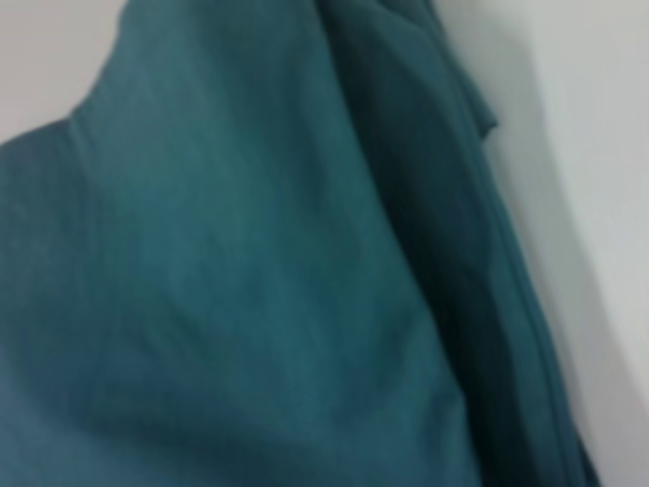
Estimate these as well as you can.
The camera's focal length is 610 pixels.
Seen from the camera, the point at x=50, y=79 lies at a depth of 14.1 in.
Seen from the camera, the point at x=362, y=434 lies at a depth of 9.0 in.
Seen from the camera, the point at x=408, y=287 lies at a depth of 9.1 in.
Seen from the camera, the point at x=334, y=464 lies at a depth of 9.2 in.
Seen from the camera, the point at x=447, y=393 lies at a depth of 8.6 in.
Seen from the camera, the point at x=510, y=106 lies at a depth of 8.8 in.
